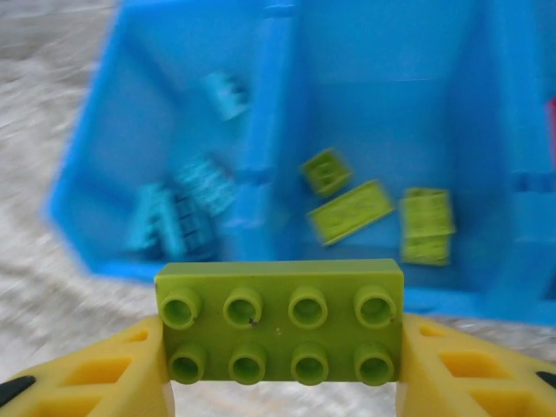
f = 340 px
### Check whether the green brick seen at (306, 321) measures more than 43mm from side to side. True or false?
False

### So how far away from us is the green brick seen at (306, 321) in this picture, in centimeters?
Looks like 8.3cm.

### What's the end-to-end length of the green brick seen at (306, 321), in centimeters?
My estimate is 5.9cm.

